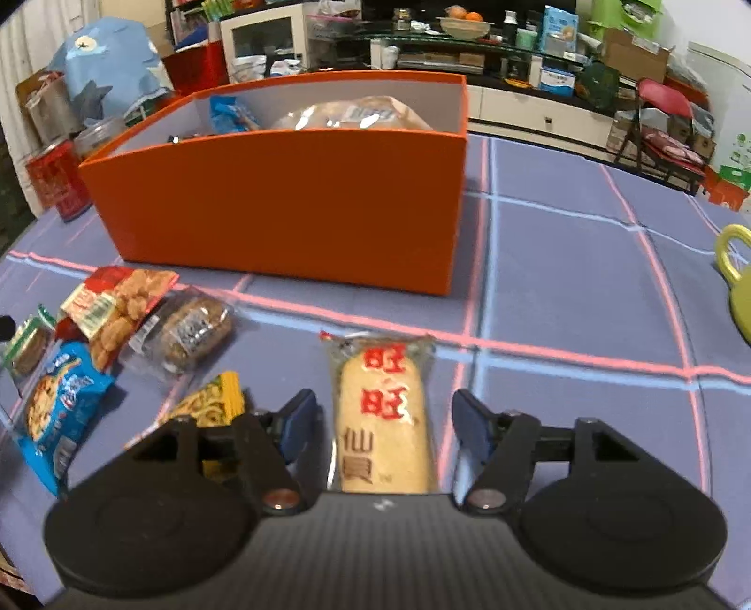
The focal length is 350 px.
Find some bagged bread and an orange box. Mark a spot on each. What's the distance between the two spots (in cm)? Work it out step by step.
Bagged bread: pixel (381, 422), depth ≈ 13.5 cm
Orange box: pixel (350, 206), depth ≈ 17.5 cm
Offset in the image plane ≈ 10.0 cm
Depth offset = 17.5 - 13.5 = 4.0 cm
Straight-line distance = √(offset in the image plane² + depth offset²) = √(10.0² + 4.0²) = 10.8 cm
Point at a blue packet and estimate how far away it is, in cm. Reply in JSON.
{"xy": [230, 115], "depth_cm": 24.9}
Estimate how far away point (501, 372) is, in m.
0.18
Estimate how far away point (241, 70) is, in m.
1.31
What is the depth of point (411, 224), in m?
0.18
